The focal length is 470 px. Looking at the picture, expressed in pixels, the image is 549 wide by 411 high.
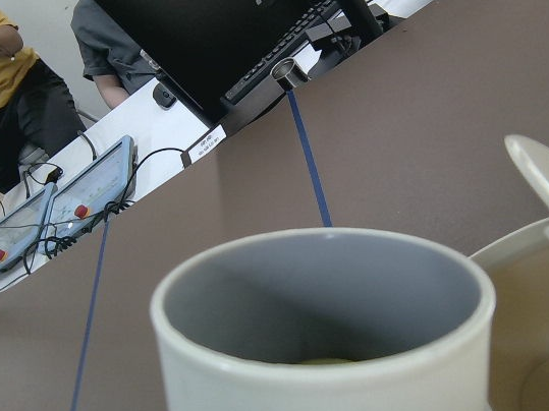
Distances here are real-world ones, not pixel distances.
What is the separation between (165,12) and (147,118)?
62.6 centimetres

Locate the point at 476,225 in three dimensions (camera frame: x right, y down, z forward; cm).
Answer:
(17.7, 1.7, 41.0)

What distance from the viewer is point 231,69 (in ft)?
2.460

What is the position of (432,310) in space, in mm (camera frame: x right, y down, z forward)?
(44, 29, 131)

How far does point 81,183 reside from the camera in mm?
1203

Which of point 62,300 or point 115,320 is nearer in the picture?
point 115,320

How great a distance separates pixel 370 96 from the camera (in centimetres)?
59.3

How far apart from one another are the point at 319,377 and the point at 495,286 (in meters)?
0.212

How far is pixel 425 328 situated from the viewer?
13.4 centimetres

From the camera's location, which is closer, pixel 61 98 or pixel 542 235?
pixel 542 235

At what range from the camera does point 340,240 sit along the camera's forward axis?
141mm

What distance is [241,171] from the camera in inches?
26.50

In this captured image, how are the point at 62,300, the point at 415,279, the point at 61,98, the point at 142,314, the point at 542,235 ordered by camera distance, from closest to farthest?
1. the point at 415,279
2. the point at 542,235
3. the point at 142,314
4. the point at 62,300
5. the point at 61,98

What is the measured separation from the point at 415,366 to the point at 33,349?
0.796 meters

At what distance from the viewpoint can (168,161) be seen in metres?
1.049

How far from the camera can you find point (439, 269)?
127 millimetres

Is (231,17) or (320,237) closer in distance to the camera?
(320,237)

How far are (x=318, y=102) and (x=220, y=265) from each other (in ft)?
1.786

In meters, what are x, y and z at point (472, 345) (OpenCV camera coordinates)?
(0.040, 0.029, 0.096)

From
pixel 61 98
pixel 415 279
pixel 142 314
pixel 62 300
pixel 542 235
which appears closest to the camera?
pixel 415 279

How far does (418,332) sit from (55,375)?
0.669 m

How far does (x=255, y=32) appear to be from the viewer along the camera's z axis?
73.5 cm

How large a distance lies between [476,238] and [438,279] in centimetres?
30.4
